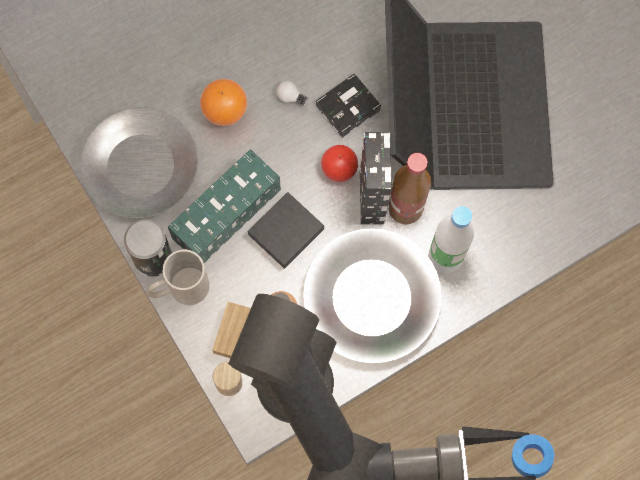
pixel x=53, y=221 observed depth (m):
2.82
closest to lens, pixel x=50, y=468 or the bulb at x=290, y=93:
bulb at x=290, y=93
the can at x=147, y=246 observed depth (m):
1.97
